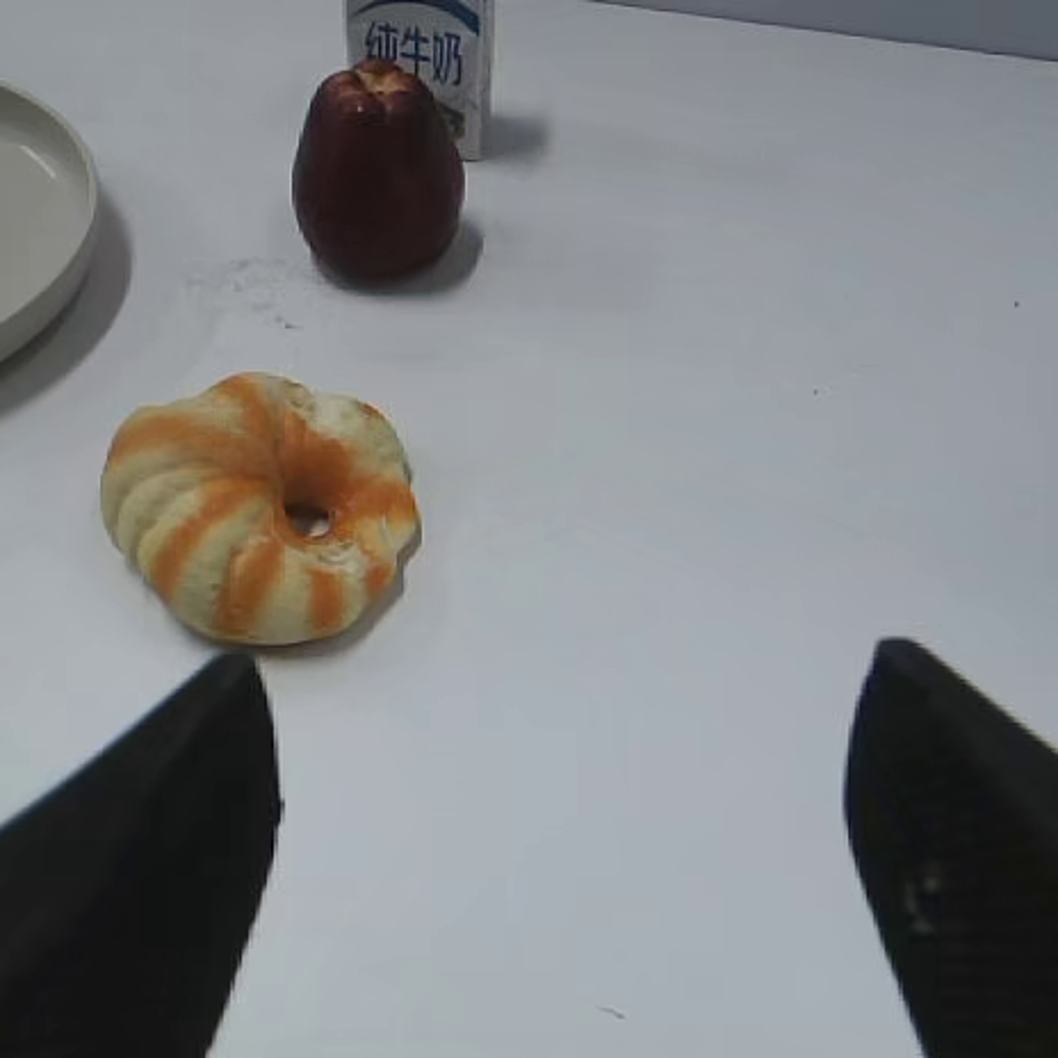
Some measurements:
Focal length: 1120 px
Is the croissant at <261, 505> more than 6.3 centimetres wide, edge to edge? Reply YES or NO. YES.
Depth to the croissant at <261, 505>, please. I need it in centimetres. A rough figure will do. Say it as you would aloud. Thirty-eight centimetres.
